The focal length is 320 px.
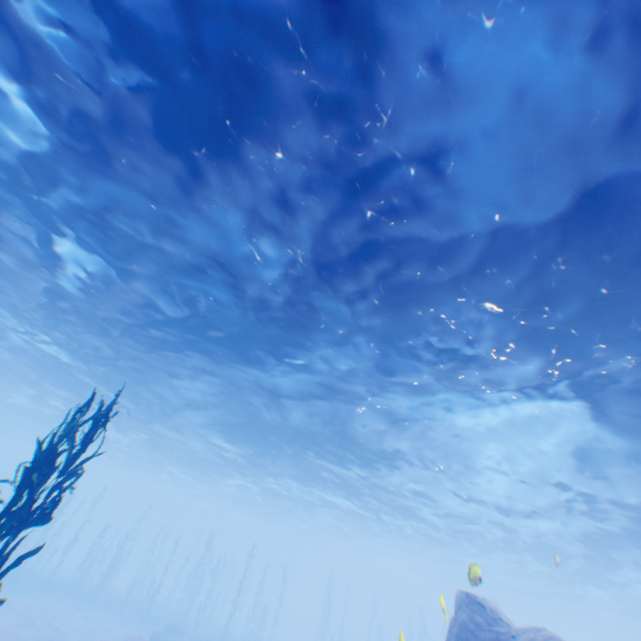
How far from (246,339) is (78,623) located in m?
26.8

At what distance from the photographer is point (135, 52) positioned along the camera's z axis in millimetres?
6297

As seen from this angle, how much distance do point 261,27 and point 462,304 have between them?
7540mm

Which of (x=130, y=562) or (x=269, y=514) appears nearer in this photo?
(x=269, y=514)

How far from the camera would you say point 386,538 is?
1485 inches

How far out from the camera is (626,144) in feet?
17.8

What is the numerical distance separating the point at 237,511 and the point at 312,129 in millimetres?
61436

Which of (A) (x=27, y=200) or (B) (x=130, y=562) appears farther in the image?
(B) (x=130, y=562)

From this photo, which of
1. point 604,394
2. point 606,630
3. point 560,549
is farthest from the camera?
point 606,630

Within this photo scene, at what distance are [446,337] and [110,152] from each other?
1057 cm

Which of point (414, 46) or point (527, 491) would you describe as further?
point (527, 491)

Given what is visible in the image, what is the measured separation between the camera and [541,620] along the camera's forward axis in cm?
5844

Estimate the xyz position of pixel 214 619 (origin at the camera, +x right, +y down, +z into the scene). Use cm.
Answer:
(-1297, 3670, 3934)

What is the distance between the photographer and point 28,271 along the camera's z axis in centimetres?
1355

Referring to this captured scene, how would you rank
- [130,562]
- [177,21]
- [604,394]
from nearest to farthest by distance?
[177,21] < [604,394] < [130,562]

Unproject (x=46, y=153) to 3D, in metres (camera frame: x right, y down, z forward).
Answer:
(-7.43, -4.52, 8.69)

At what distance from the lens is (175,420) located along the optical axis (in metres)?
24.1

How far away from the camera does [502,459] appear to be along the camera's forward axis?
595 inches

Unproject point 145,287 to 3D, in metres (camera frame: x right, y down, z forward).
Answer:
(-6.65, -1.24, 12.20)

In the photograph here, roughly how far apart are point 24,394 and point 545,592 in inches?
2361

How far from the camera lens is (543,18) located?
15.1ft

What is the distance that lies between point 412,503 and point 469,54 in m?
26.8

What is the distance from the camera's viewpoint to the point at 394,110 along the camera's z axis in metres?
5.91
